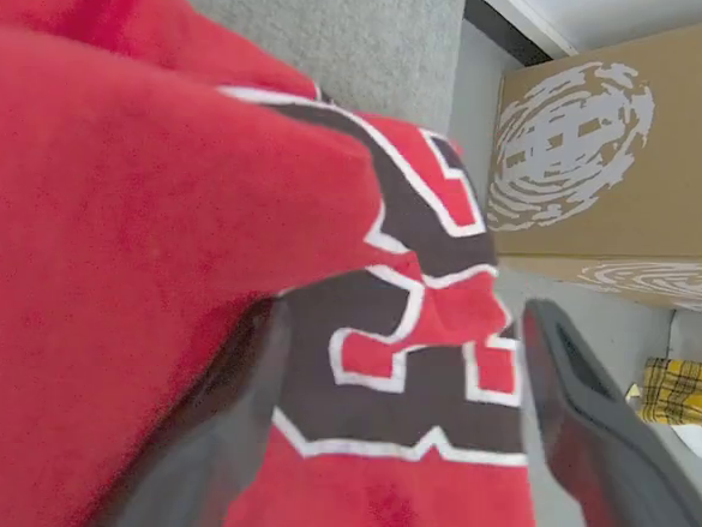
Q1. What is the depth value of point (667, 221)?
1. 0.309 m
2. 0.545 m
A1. 2.

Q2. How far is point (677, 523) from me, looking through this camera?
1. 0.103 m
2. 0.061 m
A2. 2.

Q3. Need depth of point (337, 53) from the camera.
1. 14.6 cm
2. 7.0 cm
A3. 1.

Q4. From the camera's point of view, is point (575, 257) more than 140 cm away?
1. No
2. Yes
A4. 1.

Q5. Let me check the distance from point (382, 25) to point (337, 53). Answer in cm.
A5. 1.9 cm

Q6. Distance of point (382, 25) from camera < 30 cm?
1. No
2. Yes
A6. 2.

